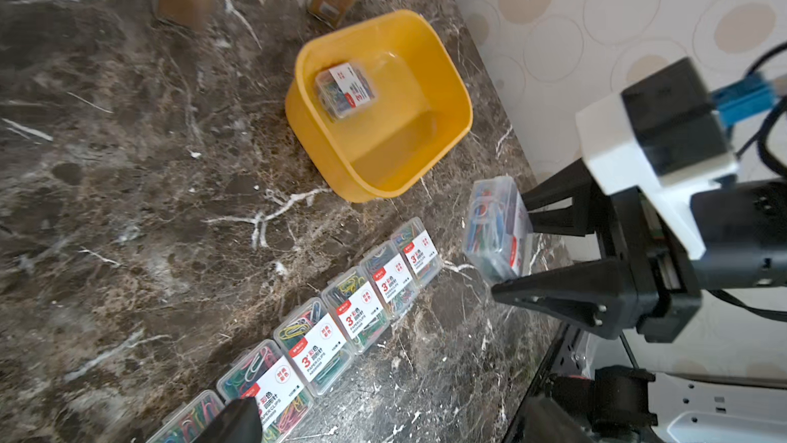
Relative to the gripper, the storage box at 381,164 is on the left.
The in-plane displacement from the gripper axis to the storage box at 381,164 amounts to 1 centimetre left and 5 centimetres down.
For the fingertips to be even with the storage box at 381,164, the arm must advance 35 centimetres.
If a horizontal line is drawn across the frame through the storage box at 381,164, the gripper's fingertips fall below it.
